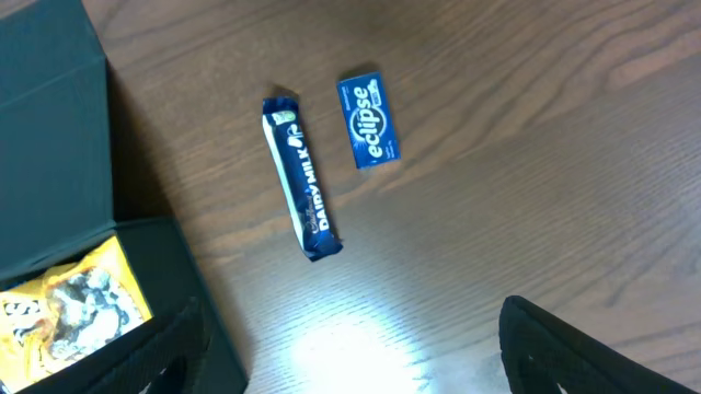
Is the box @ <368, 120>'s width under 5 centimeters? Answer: yep
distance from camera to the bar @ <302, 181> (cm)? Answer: about 30.5 centimeters
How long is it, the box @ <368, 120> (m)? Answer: about 0.076 meters
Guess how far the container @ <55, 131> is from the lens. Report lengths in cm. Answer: about 31.4 centimeters
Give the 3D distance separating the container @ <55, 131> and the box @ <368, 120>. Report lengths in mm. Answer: about 279 millimeters
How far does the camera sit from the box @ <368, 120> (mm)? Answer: about 303 millimeters
